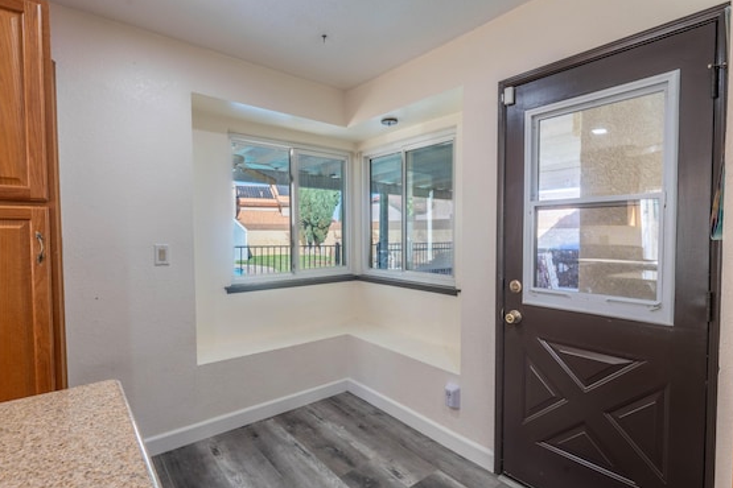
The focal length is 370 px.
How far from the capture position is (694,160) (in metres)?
1.31

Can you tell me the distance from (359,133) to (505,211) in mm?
1771

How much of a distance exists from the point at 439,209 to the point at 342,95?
4.02ft

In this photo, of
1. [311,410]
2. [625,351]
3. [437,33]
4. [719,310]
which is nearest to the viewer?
[719,310]

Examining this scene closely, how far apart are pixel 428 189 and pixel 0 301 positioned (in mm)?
2556

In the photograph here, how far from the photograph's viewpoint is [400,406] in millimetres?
2610

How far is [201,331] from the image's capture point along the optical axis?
9.18ft

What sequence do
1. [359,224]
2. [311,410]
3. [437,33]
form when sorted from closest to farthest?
[437,33]
[311,410]
[359,224]

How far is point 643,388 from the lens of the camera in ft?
4.80

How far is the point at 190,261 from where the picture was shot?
2337 mm

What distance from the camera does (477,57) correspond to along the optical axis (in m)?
2.04

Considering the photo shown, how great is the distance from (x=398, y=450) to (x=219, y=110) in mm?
2578

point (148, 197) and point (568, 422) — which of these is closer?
point (568, 422)

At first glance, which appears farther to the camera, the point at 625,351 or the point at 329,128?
the point at 329,128

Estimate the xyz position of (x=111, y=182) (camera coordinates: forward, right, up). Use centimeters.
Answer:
(206, -139, 34)

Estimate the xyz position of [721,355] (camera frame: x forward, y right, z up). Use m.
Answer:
(0.89, 0.89, -0.28)

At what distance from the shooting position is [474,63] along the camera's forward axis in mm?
2061

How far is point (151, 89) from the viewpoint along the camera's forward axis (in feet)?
7.12

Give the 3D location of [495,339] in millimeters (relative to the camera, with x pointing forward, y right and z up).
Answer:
(1985, 707, -521)

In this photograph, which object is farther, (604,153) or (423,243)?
(423,243)

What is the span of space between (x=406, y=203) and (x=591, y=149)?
1.72 meters

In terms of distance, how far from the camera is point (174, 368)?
7.55 ft

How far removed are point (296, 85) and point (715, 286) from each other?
2660 millimetres
